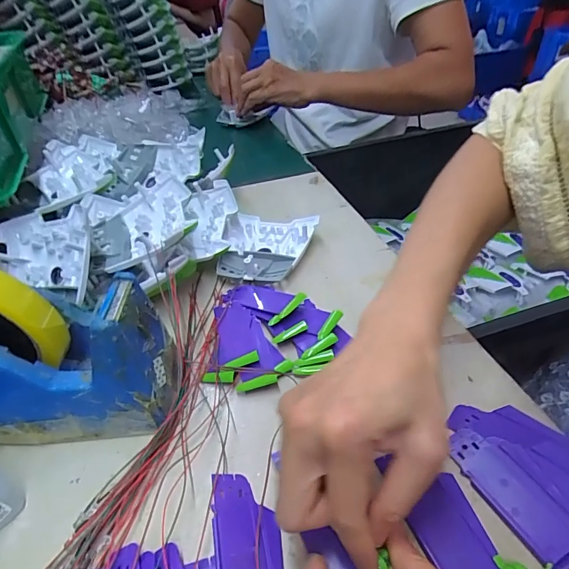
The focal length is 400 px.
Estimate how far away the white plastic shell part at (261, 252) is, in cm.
42.2
